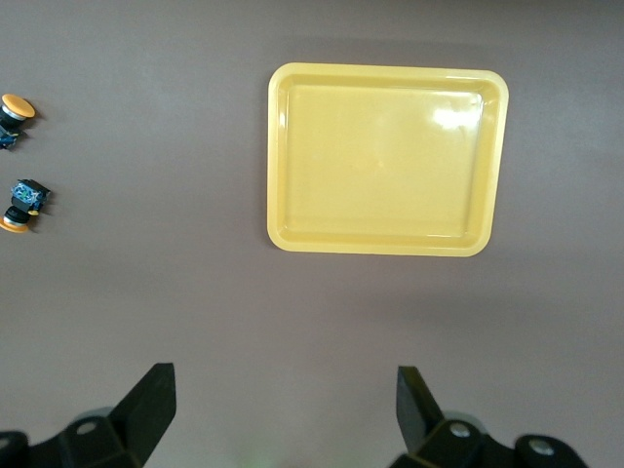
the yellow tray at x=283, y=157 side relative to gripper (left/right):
left
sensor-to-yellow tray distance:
56 cm
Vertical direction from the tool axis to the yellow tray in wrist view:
up
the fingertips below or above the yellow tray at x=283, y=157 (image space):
below
